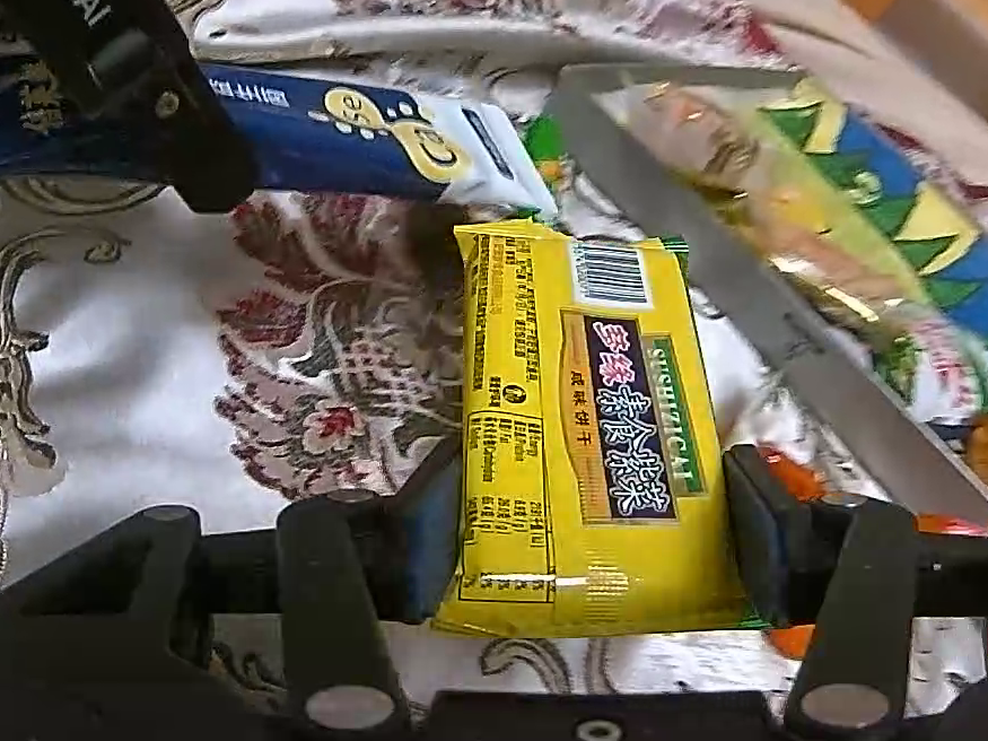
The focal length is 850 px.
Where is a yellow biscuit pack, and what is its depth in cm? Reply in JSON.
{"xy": [592, 452], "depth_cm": 13.5}
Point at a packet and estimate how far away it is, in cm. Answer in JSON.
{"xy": [297, 137], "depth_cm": 17.3}
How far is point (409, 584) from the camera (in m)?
0.092
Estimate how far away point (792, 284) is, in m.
0.358
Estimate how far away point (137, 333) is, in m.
0.214
